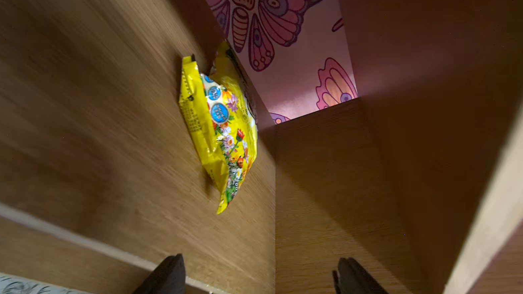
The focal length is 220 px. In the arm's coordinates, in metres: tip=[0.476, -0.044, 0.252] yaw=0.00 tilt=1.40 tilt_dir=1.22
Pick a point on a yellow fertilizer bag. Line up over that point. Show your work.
Yellow fertilizer bag: pixel (218, 115)
Going straight down, the gripper lands at: (263, 269)
Error right in the picture ≈ -0.006 m
Error up in the picture ≈ 0.101 m
Picture right, in the arm's axes = (cos(yaw), sin(yaw)) = (cos(0.00), sin(0.00)) = (1.000, 0.000)
Picture up, in the arm's axes = (-sin(yaw), cos(yaw)) = (0.000, 1.000)
Move = error right · picture right + error up · picture up = -0.006 · (1.000, 0.000) + 0.101 · (0.000, 1.000) = (-0.006, 0.101) m
New position = tip + move = (0.476, -0.044) + (-0.006, 0.101) = (0.470, 0.057) m
Distance to move = √((-0.006)² + 0.101²) = 0.101 m
Already lined up (within 0.02 m)? 0.101 ≥ 0.02, so no
